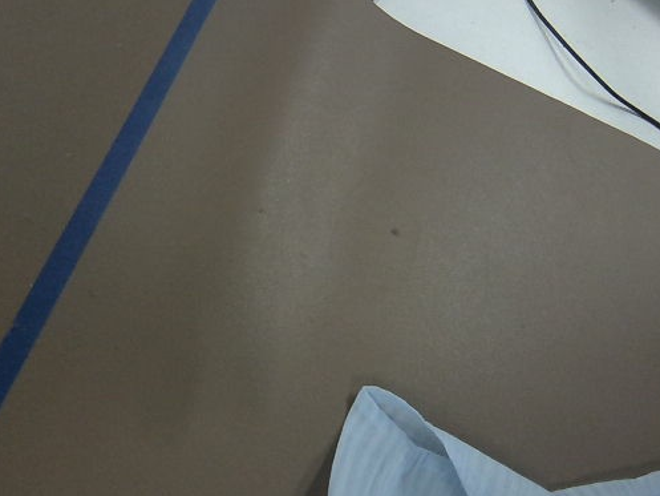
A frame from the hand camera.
What is the Euclidean distance between the surface at x=612, y=36 and the surface at x=368, y=299 (cm)? I get 42cm.
Is the surface at x=612, y=36 more in the foreground than the surface at x=448, y=411? no
Does the surface at x=531, y=99 fall at a range of less than 20cm from the camera? no
Tell me which of the surface at x=227, y=164 and the surface at x=219, y=422 sits nearer to the lens. Looks like the surface at x=219, y=422.
